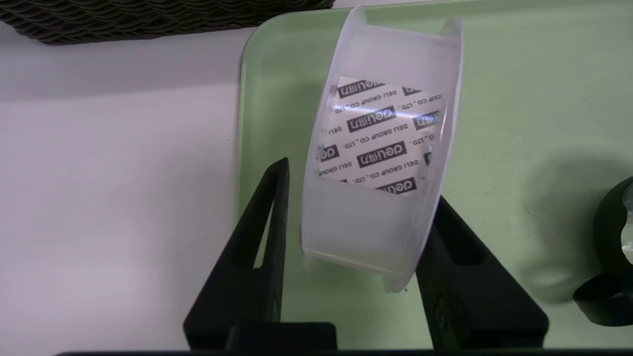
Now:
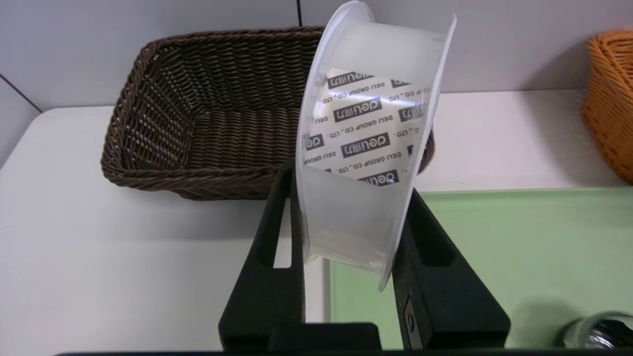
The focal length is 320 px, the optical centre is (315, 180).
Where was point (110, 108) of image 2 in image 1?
out of view
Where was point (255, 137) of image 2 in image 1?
out of view
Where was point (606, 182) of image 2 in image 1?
out of view
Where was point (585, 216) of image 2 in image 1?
out of view
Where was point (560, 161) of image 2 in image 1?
out of view
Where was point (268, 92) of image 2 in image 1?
out of view
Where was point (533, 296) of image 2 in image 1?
[561, 151]
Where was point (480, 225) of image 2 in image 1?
[483, 53]
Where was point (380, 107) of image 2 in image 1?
moved
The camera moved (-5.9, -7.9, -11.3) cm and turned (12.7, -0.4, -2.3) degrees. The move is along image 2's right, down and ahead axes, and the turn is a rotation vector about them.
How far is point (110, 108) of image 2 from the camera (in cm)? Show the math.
Same point in image 1: out of view, so can't triangulate
Depth ~ 46.8 cm
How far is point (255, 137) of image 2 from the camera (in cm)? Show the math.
Same point in image 1: out of view, so can't triangulate
Depth ~ 40.4 cm
